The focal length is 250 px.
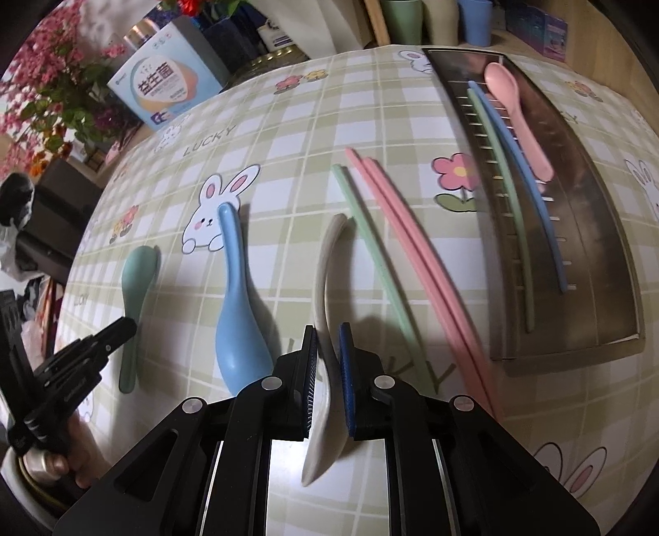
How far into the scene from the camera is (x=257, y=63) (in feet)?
1.49

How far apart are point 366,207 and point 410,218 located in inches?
1.26

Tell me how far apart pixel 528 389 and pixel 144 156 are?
2.077ft

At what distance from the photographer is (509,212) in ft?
0.42

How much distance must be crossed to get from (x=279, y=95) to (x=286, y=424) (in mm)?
348

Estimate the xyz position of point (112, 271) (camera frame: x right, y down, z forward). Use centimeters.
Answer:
(-28.8, -0.3, 25.5)

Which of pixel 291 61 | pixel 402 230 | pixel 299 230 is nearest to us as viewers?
pixel 402 230

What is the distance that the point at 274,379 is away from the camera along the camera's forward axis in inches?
3.12

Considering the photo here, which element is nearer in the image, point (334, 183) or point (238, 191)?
point (334, 183)

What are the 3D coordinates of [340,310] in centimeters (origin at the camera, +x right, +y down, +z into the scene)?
(0.8, 2.0, 14.1)

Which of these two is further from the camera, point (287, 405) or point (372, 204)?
point (372, 204)

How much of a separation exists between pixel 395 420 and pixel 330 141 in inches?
8.18

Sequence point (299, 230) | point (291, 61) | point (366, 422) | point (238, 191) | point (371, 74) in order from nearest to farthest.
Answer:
point (366, 422), point (299, 230), point (238, 191), point (371, 74), point (291, 61)

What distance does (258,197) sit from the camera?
198 millimetres

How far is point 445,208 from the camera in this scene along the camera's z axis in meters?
0.14

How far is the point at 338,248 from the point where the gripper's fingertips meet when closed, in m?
0.06

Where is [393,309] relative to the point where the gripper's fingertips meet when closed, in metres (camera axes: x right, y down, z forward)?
(0.035, -0.018, 0.002)

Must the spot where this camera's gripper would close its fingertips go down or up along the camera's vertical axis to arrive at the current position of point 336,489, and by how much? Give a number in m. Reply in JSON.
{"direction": "down", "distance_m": 0.080}

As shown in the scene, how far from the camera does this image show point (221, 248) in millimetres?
190

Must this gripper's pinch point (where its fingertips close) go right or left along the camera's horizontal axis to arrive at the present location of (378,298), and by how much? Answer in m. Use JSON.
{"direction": "right", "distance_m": 0.028}

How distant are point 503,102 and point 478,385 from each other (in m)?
0.24

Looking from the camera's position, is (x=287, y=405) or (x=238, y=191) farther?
(x=238, y=191)

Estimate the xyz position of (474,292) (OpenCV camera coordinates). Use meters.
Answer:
(0.080, 0.010, 0.120)

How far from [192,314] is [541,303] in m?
0.23

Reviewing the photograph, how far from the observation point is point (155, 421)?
152mm

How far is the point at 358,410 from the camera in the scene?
69 millimetres

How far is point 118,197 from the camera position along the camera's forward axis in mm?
355
